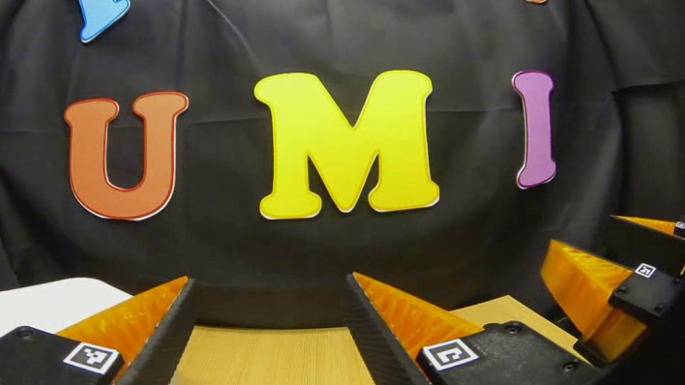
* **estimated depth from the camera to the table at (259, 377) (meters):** 0.48
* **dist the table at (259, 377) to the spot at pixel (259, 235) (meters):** 0.33
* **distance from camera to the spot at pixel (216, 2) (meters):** 0.49
